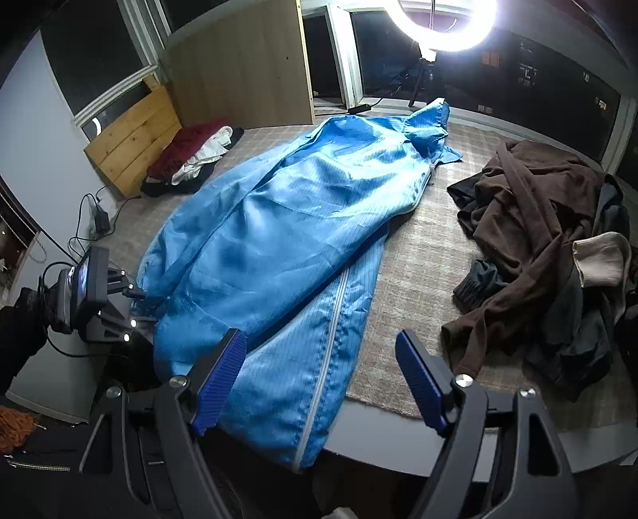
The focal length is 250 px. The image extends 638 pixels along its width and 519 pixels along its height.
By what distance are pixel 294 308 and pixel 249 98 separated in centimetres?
67.0

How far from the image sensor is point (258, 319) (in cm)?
28.3

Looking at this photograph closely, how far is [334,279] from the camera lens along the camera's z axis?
0.983 feet

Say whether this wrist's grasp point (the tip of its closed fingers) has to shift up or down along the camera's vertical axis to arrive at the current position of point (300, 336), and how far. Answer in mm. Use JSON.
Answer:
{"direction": "down", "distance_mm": 42}

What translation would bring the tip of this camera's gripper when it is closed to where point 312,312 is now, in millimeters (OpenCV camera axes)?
(-8, 18, 149)

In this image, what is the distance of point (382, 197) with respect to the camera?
334mm

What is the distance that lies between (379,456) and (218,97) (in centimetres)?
96.9

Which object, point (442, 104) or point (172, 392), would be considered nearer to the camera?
point (172, 392)

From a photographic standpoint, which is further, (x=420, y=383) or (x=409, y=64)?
(x=409, y=64)

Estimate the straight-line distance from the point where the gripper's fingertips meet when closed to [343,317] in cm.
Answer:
14.6

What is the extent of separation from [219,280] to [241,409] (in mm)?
178

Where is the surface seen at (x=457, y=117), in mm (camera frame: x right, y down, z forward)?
(388, -411, 513)

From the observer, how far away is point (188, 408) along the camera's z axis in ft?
0.207

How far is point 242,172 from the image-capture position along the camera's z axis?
17.53 inches

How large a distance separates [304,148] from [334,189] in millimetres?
166

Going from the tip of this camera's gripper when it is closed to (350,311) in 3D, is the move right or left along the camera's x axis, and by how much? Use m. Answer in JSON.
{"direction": "right", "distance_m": 0.035}

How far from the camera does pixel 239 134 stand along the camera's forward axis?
649 mm

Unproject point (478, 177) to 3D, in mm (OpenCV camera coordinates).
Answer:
(290, -160, 355)

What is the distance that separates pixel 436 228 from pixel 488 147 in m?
0.335

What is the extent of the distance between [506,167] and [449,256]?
170 millimetres

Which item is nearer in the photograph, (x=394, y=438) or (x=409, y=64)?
(x=394, y=438)

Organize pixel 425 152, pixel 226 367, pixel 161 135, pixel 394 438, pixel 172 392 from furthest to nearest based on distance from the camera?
pixel 161 135 > pixel 425 152 > pixel 394 438 > pixel 226 367 > pixel 172 392

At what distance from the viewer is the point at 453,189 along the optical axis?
0.360m

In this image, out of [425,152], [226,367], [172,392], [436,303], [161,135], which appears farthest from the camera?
[161,135]

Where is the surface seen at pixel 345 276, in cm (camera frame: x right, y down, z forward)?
(3.3, 1.4, 29.8)

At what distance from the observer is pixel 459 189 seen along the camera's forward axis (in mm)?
354

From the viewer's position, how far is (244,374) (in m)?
0.247
